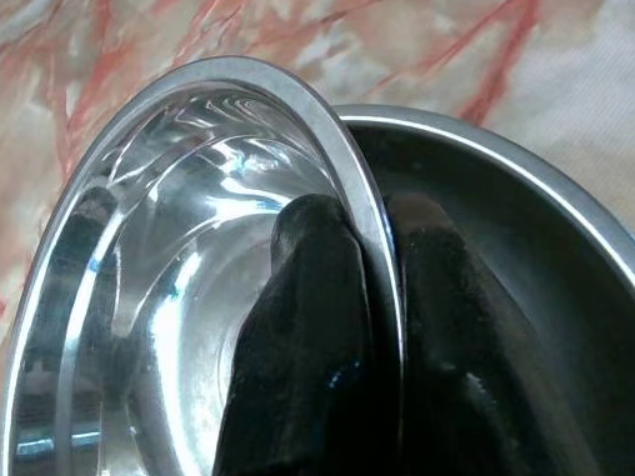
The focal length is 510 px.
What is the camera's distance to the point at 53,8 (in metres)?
0.380

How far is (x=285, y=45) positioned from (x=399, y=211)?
181 millimetres

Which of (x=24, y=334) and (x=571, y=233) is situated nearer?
(x=571, y=233)

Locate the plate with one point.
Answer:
(556,257)

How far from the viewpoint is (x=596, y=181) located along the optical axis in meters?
0.145

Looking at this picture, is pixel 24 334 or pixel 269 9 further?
pixel 269 9

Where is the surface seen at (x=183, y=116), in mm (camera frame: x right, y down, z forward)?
(-39, -35, 142)

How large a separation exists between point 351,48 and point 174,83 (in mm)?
106

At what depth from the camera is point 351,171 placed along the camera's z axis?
0.270ft

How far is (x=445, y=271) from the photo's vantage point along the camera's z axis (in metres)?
0.064

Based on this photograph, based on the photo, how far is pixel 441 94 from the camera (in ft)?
0.600

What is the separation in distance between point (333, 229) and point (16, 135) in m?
0.328

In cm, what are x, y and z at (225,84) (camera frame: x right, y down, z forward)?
(-2.2, -3.7, 11.9)

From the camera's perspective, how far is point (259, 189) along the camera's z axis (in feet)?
0.497

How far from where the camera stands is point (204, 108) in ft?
0.446

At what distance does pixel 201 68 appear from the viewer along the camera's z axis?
0.125 metres

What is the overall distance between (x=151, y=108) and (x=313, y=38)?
11.2 cm

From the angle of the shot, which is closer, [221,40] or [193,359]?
[193,359]
